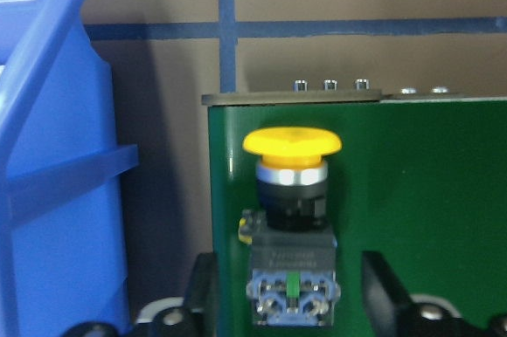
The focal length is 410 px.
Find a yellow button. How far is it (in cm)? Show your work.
Location: (292, 147)
Edges: (243, 147), (341, 147)
Apparent span = 341 − 243 = 98 px
Actual span ≈ 4.3 cm
Depth = focal length × actual span / apparent span = 410 × 4.3 / 98 = 18.0 cm
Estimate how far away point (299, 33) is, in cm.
24.7
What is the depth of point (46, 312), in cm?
15.3
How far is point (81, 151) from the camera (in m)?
0.200
